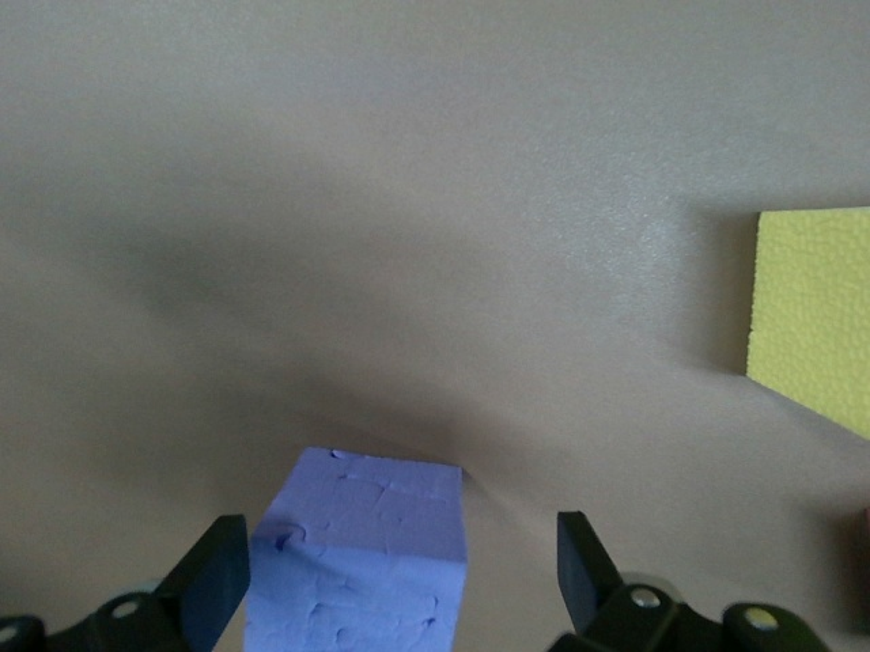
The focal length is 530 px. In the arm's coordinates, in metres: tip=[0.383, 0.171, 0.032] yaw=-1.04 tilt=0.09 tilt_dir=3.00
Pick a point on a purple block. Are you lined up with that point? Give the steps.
Purple block: pixel (367, 550)
Where the gripper would land: (403, 519)
Gap right in the picture ≈ -0.008 m
Gap up in the picture ≈ 0.001 m
Picture right, in the arm's axes = (cos(yaw), sin(yaw)) = (cos(-1.04), sin(-1.04)) = (0.506, -0.862)
Picture up, in the arm's axes = (-sin(yaw), cos(yaw)) = (0.862, 0.506)
Move = gap right · picture right + gap up · picture up = -0.008 · (0.506, -0.862) + 0.001 · (0.862, 0.506) = (-0.003, 0.007) m
New position = tip + move = (0.383, 0.171) + (-0.003, 0.007) = (0.380, 0.178) m
Distance to move = √((-0.003)² + 0.007²) = 0.008 m
Lined up (within 0.02 m)? 0.008 < 0.02, so yes
